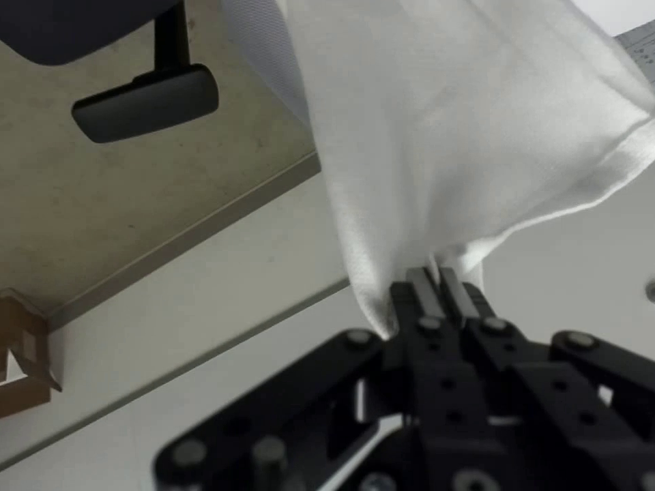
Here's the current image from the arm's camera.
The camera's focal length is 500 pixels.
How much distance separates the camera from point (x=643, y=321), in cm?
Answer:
around 130.6 centimeters
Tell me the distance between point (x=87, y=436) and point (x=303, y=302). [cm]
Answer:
around 110.5 centimeters
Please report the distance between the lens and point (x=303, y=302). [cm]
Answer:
around 179.6 centimeters
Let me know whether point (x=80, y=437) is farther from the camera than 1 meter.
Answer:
yep
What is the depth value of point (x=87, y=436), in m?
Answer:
around 2.073 meters
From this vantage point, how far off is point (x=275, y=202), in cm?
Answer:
around 201.6 centimeters
